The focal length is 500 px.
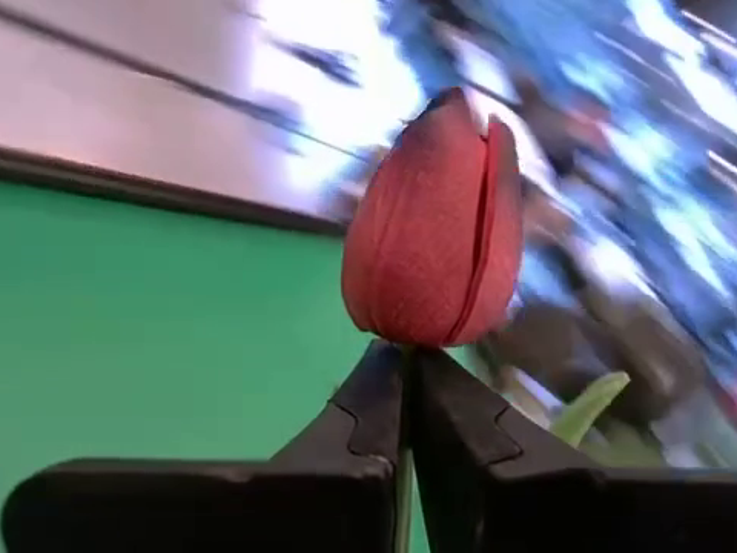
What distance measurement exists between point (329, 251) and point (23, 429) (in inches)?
14.90

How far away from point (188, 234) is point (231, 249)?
0.154 feet

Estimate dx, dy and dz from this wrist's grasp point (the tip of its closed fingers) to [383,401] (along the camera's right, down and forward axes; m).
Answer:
(-0.003, -0.001, -0.033)

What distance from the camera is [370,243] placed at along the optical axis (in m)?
0.10

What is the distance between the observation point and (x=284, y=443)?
0.44 m

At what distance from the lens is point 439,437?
71mm

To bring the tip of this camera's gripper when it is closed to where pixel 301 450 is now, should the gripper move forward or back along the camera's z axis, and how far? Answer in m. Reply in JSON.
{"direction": "back", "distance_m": 0.049}

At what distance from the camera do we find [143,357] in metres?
0.38

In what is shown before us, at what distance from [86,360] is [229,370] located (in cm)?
11.8

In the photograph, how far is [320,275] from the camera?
580 mm

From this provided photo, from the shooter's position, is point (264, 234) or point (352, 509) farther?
point (264, 234)

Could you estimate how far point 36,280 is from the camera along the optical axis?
1.125ft

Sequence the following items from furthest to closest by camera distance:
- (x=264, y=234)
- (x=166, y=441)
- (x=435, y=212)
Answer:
(x=264, y=234)
(x=166, y=441)
(x=435, y=212)

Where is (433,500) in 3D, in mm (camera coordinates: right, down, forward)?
(10, 33, 74)

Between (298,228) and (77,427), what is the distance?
13.04 inches

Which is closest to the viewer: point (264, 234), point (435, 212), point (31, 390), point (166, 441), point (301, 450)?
point (301, 450)

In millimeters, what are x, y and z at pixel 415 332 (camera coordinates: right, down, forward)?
(9, 11, 100)

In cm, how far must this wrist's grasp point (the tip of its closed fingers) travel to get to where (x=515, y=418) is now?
4.1

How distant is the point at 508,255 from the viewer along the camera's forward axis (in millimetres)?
102

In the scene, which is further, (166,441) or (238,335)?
(238,335)

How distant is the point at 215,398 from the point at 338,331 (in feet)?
0.60

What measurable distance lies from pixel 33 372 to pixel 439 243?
1.078ft

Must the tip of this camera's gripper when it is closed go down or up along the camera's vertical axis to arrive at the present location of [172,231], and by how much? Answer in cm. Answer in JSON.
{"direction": "up", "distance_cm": 6.2}

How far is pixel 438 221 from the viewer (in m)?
0.10

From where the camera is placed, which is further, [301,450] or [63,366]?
[63,366]

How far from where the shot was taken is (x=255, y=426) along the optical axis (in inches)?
16.65

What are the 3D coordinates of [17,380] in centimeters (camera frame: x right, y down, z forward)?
(-22.7, 6.7, 30.7)
